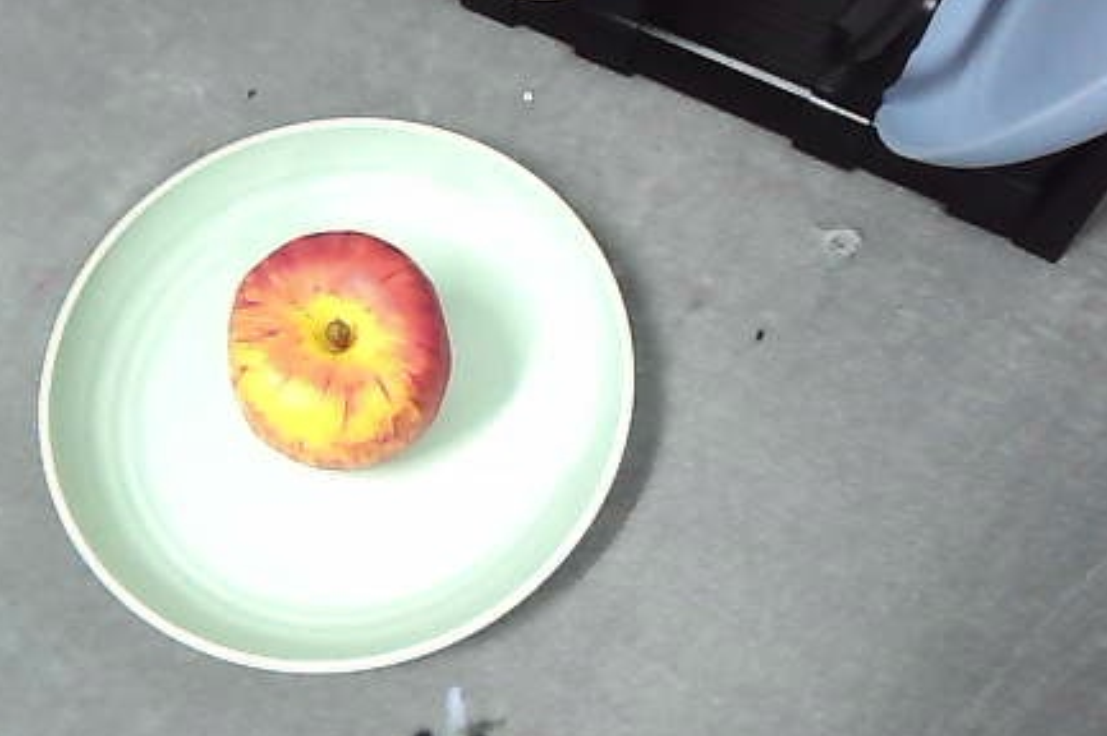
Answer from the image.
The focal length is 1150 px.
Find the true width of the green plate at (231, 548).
0.201 m.
